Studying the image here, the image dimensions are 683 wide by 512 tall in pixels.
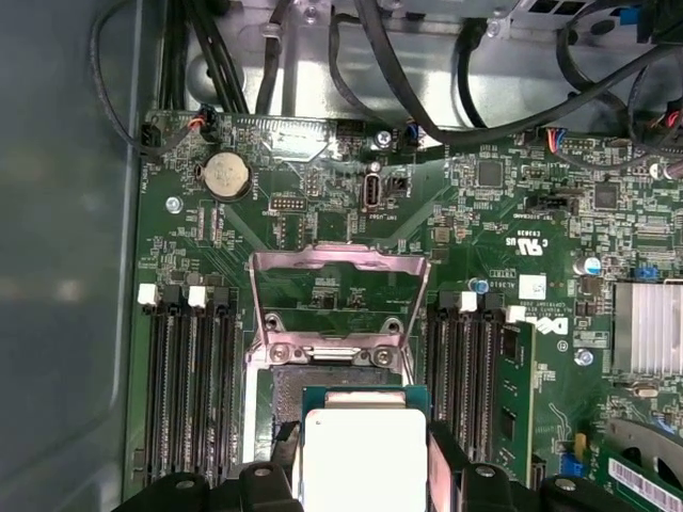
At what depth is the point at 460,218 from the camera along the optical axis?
20.1 centimetres

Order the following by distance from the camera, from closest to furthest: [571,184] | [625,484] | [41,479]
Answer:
[41,479], [625,484], [571,184]

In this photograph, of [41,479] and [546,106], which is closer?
[41,479]

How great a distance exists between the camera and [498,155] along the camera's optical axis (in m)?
0.203

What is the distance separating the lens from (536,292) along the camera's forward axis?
0.661 feet

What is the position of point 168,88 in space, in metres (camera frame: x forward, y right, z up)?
(0.209, -0.086, 0.086)

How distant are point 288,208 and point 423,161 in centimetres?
6.7

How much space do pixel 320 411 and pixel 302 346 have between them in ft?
0.156

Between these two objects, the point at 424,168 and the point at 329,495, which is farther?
the point at 424,168

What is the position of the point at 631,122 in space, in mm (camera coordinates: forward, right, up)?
(197, 137, 66)

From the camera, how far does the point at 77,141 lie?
0.145 m

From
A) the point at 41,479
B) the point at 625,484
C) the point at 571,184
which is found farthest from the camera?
the point at 571,184

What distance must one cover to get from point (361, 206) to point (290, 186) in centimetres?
3.4

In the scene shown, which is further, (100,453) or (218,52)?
(218,52)

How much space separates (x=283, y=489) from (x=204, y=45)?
19.7 centimetres

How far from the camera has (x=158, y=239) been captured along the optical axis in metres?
0.192

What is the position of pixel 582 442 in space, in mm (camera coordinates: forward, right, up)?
(190, 110, -82)

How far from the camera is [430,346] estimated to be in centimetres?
19.5

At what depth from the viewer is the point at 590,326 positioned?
7.98 inches

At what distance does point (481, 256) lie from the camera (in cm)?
20.1

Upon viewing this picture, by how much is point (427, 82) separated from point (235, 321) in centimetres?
15.2

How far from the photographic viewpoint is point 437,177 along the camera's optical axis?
20.1cm

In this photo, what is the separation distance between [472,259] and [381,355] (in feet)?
0.205
